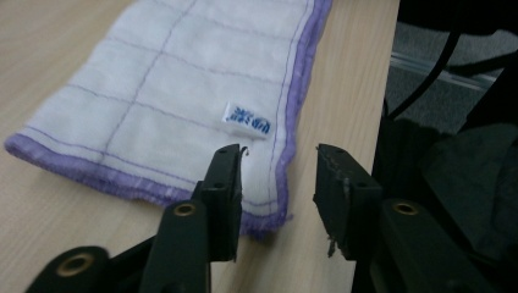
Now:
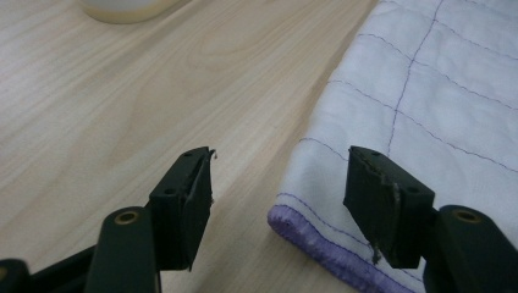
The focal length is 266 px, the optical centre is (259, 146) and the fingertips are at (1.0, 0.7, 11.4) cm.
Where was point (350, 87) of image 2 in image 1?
[115, 40]
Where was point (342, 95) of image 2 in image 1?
[105, 48]
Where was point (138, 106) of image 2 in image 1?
out of view
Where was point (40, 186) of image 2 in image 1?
out of view
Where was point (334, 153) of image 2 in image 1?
[86, 91]
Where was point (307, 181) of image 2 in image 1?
[49, 116]
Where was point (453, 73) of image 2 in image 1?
[221, 18]
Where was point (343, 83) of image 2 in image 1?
[110, 38]
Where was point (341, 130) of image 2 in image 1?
[99, 73]
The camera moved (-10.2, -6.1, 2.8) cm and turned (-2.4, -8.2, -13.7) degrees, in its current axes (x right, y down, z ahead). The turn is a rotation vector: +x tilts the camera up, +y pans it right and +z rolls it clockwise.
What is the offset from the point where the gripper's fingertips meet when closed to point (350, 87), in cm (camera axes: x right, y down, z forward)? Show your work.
Match in image 1: (115, 40)
Lens distortion: small
Corrected for the turn = (115, 40) rotated by (2.4, 8.2, 13.7) degrees = (187, 8)
Disparity in x = 187 - 350 = -163 px
Pixels from centre = 187 - 259 = -72 px
Depth = (focal length * move right - pixels from centre * move ahead) / disparity = (266 * (-10.2) - (-72) * 2.8) / (-163) = (-2713.2 - (-201.6)) / (-163) = -2511.6 / (-163) = 15.4 cm
Right of the camera = (x - centre x) * depth / focal length = (350 - 259) * 15.4 / 266 = 5.3 cm
Down from the camera = (y - centre y) * depth / focal length = (87 - 146) * 15.4 / 266 = -3.4 cm
From the fingertips = (right, down, depth) - fingertips = (5.3, -3.4, 15.4) - (1.0, 0.7, 11.4) = (4.3, -4.1, 4.0) cm
Would the fingertips close on that exact spot? no
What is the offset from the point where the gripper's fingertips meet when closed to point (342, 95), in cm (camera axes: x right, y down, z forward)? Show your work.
Match in image 1: (105, 48)
Lens distortion: small
Corrected for the turn = (105, 48) rotated by (2.4, 8.2, 13.7) degrees = (176, 14)
Disparity in x = 176 - 342 = -166 px
Pixels from centre = 176 - 259 = -83 px
Depth = (focal length * move right - pixels from centre * move ahead) / disparity = (266 * (-10.2) - (-83) * 2.8) / (-166) = (-2713.2 - (-232.4)) / (-166) = -2480.8 / (-166) = 14.9 cm
Right of the camera = (x - centre x) * depth / focal length = (342 - 259) * 14.9 / 266 = 4.6 cm
Down from the camera = (y - centre y) * depth / focal length = (95 - 146) * 14.9 / 266 = -2.9 cm
From the fingertips = (right, down, depth) - fingertips = (4.6, -2.9, 14.9) - (1.0, 0.7, 11.4) = (3.6, -3.6, 3.5) cm
Would the fingertips close on that exact spot? no
